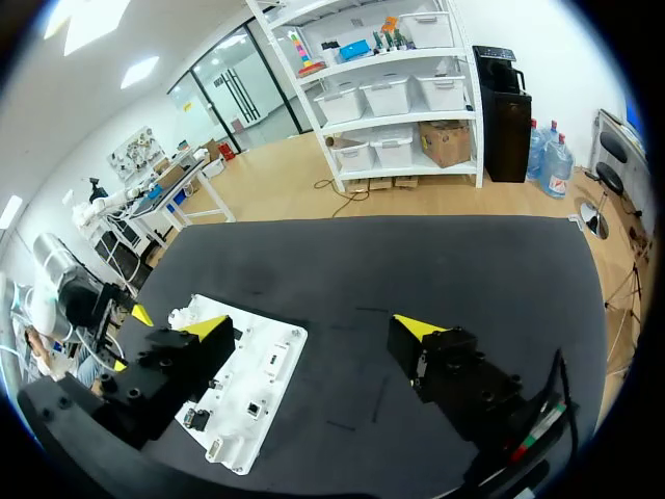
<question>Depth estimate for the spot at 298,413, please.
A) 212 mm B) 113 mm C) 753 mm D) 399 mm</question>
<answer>A)</answer>
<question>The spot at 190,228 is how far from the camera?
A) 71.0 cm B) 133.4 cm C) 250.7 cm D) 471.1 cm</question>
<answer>A)</answer>
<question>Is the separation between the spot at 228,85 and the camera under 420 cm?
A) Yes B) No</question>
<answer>A)</answer>
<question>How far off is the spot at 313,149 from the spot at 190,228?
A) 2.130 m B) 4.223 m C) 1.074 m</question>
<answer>A)</answer>
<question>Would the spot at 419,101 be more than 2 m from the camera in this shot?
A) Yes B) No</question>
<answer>B)</answer>
